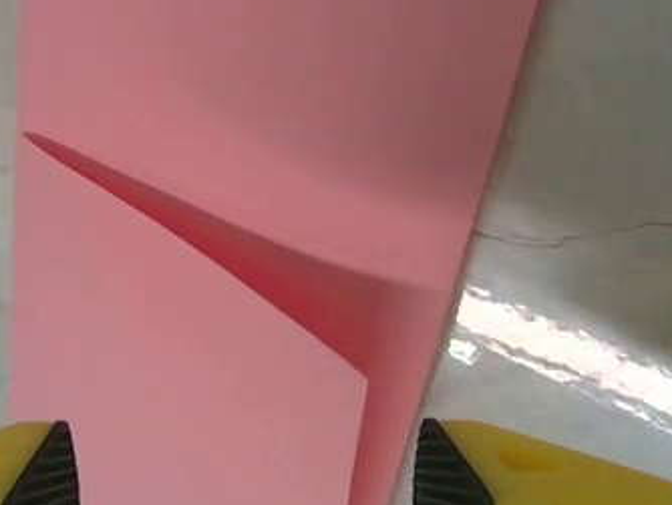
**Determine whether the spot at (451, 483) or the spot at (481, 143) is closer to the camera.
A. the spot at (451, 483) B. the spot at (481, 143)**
A

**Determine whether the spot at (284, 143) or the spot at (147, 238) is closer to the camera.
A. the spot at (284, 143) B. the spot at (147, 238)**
A

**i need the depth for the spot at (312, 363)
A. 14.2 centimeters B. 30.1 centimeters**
A

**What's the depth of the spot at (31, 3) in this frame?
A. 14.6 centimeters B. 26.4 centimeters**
A

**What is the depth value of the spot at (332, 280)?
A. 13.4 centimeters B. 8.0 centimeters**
A

